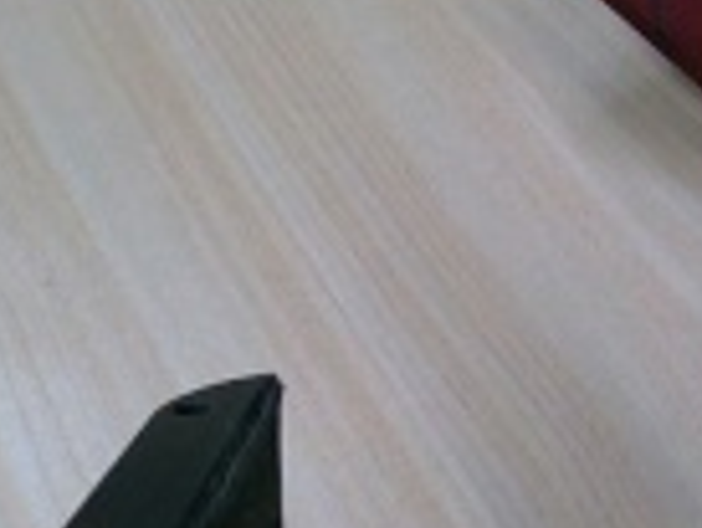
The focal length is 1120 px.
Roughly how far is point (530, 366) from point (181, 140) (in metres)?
0.08

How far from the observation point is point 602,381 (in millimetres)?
182

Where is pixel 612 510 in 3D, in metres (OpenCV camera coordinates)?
(0.042, 0.040, 0.173)

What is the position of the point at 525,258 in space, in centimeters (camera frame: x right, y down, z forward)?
(3.1, -0.1, 19.5)

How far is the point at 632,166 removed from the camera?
0.20m

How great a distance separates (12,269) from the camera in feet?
0.72

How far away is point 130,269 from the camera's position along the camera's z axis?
214 mm

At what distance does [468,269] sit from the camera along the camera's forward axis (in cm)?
19.6

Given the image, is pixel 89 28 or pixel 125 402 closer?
pixel 125 402

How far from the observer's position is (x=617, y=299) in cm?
18.7

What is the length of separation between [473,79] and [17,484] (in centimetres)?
11.1

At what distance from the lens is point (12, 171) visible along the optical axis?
9.04 inches

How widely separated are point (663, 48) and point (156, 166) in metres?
0.10

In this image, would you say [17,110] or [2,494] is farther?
[17,110]

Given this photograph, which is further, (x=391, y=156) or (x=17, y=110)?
(x=17, y=110)

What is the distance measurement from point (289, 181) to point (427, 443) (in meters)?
0.06

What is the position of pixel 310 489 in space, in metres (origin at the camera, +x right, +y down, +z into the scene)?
(-0.007, 0.038, 0.188)

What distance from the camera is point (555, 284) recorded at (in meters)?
0.19

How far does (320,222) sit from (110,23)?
0.07 metres

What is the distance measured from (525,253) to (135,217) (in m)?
0.07

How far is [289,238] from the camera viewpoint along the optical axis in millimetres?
208
